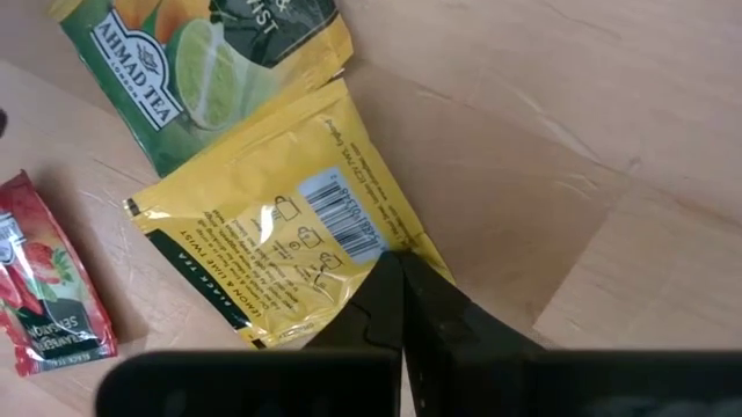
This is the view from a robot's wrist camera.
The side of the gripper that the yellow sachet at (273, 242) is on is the left.
